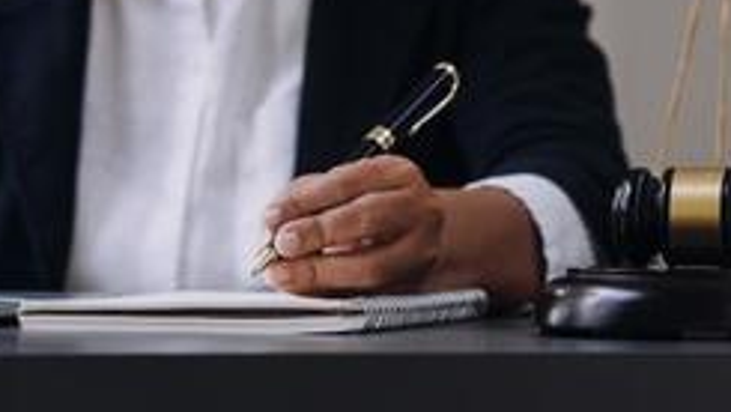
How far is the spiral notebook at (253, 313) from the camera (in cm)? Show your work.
Opposite edges: (17, 316), (485, 311)
Physical size ~ 22.5 cm
Apparent size = sqrt((485 - 17)**2 + (316 - 311)**2) = 468 px
Focal length ~ 3140 px
Distance from the camera = focal length * physical size / apparent size = 3140 * 22.5 / 468 = 151.0 cm
